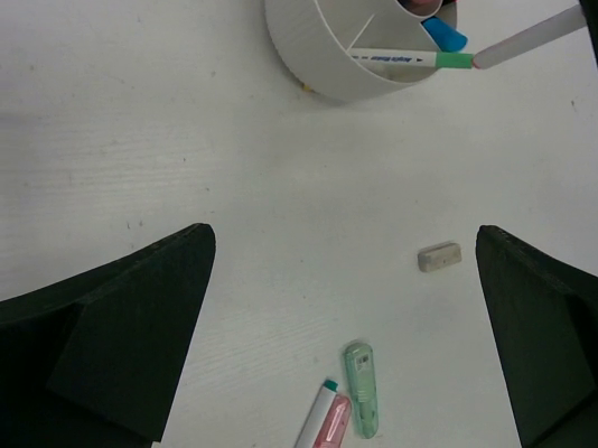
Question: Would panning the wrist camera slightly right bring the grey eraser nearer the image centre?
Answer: yes

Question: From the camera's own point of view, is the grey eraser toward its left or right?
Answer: right

